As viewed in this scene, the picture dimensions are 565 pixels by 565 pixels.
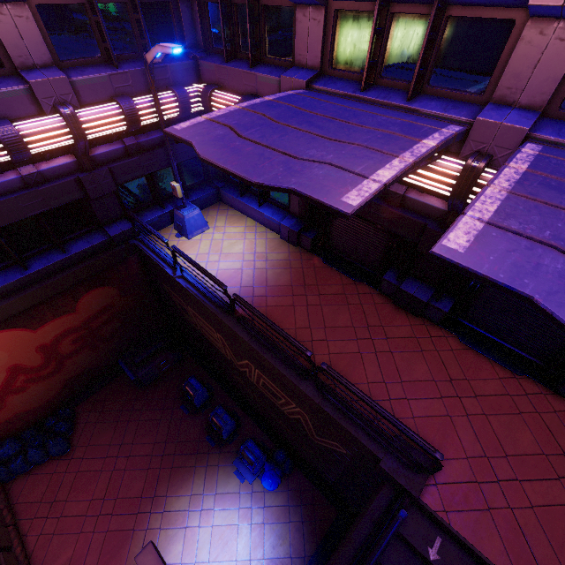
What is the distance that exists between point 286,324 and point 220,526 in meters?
7.50

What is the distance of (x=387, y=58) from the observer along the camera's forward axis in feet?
21.2

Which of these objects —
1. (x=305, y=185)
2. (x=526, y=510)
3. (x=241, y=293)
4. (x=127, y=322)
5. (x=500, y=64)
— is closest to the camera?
(x=305, y=185)

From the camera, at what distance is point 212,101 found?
30.8ft

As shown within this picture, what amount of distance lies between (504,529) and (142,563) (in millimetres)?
6634

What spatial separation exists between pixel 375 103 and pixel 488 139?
2.49 meters

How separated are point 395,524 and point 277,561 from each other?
22.6 feet

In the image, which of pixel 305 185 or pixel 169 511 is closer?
pixel 305 185

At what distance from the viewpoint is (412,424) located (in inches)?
264

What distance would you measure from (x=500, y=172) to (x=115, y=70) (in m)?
10.1

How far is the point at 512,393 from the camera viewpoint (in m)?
7.24

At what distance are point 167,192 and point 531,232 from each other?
12213 millimetres

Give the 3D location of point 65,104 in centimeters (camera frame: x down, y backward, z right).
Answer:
(-469, -744, -571)

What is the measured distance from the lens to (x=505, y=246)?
2895mm

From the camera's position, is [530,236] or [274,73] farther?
[274,73]

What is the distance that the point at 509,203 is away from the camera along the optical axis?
340 cm

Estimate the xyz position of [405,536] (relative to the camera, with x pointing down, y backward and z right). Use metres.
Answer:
(5.05, -5.62, 2.45)

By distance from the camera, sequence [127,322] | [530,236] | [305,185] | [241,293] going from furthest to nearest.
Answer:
1. [127,322]
2. [241,293]
3. [305,185]
4. [530,236]

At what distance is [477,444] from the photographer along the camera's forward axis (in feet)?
21.1

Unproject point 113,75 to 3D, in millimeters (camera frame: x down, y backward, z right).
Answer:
(-5994, -8180, -4895)

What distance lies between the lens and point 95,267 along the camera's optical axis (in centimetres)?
1025

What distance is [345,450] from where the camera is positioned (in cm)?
721

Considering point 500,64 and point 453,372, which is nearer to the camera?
point 500,64
